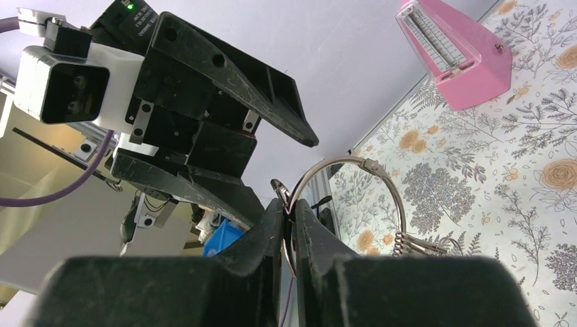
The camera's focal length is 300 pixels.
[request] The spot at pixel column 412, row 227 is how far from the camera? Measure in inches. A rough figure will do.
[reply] Its depth is about 18 in.
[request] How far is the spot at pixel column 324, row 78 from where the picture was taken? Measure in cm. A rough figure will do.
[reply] About 75 cm from the camera.
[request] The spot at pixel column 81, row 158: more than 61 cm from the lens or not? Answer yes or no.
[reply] Yes
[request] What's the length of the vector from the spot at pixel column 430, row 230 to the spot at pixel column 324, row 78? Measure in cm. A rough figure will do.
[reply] It comes to 47 cm.
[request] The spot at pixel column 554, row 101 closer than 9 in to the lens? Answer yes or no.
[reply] No
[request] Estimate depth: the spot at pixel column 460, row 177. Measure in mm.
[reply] I'd estimate 440 mm.
